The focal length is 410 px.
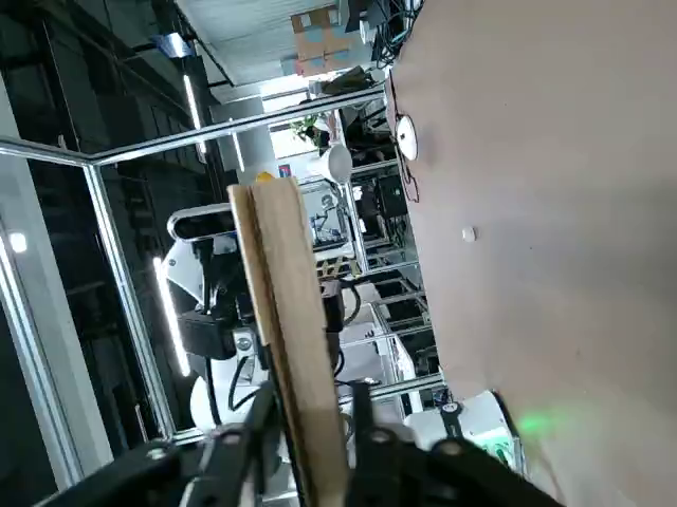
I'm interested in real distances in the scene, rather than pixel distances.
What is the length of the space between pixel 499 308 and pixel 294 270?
0.837 metres

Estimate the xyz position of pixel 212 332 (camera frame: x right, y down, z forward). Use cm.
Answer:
(-10.3, 6.2, 33.0)

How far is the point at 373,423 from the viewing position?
12.0cm

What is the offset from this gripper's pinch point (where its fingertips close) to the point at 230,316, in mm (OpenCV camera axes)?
(-80, -5, 173)

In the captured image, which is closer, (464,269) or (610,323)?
(610,323)

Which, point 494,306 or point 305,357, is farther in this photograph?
point 494,306

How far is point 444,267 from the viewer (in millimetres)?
1261

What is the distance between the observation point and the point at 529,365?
0.777 meters

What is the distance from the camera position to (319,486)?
133 mm

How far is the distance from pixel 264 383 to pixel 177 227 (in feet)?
0.758

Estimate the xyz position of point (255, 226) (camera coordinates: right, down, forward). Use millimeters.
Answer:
(-24, -8, 118)

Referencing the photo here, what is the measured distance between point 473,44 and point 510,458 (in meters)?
0.875

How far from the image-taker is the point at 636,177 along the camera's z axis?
41.2 centimetres

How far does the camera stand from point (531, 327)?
28.91 inches

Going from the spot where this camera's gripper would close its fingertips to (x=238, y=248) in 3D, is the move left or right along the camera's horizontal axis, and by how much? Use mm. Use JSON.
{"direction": "left", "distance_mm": 77}

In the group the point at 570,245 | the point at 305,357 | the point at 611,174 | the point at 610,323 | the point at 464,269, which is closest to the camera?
the point at 305,357

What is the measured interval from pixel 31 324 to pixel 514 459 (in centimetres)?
124.7

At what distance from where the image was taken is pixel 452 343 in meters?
1.369

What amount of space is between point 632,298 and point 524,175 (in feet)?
0.843

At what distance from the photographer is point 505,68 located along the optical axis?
62.4cm

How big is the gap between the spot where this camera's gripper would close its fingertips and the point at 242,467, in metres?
0.063

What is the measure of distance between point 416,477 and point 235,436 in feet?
0.157

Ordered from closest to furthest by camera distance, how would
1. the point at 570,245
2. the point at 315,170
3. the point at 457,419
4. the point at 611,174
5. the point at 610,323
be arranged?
the point at 611,174, the point at 610,323, the point at 570,245, the point at 457,419, the point at 315,170

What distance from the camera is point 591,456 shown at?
2.019 ft

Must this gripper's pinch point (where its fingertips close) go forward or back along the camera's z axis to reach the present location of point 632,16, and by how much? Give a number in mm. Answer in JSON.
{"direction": "forward", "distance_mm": 221}

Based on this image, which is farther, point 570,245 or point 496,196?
point 496,196

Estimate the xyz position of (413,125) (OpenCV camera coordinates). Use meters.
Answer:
(0.222, -0.396, 1.240)
